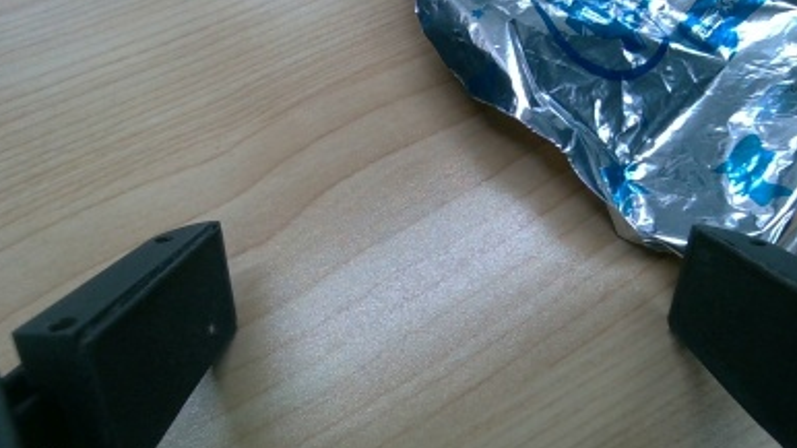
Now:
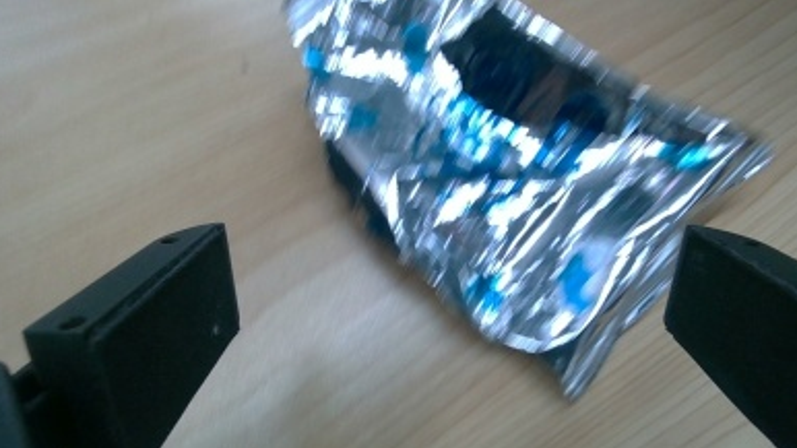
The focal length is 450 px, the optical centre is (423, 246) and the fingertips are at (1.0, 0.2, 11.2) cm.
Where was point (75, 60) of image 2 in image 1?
out of view
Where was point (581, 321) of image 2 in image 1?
[762, 217]
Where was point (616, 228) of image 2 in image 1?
out of view
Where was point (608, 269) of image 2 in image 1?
out of view
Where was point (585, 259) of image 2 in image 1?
[760, 141]
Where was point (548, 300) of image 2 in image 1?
[709, 191]
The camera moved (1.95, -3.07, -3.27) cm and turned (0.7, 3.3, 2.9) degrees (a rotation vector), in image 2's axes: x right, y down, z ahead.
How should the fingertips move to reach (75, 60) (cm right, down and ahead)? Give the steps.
Match in image 1: out of view, so can't triangulate
Depth by eye ≈ 17.7 cm
Right of the camera ≈ -13.9 cm
Down from the camera ≈ -7.4 cm
Offset = (right, down, depth) - fingertips = (-13.9, -7.4, 17.7) - (1.0, 0.2, 11.2) = (-14.9, -7.6, 6.5) cm
Between the fingers? no
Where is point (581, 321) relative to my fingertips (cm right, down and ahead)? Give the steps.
Match in image 1: (762, 217)
Lens distortion: small
With the camera's turn undone = (762, 217) rotated by (-0.7, -3.3, -2.9) degrees = (721, 208)
Disparity in x = 721 - 581 = 140 px
Pixels from centre = 721 - 423 = 298 px
Depth = (focal length * move right - pixels from centre * move ahead) / disparity = (450 * 1.95 - 298 * (-3.27)) / 140 = (877.5 - (-974.46)) / 140 = 1851.96 / 140 = 13.2 cm
Right of the camera = (x - centre x) * depth / focal length = (581 - 423) * 13.2 / 450 = 4.6 cm
Down from the camera = (y - centre y) * depth / focal length = (321 - 246) * 13.2 / 450 = 2.2 cm
Offset = (right, down, depth) - fingertips = (4.6, 2.2, 13.2) - (1.0, 0.2, 11.2) = (3.6, 2.0, 2.0) cm
Between the fingers? no
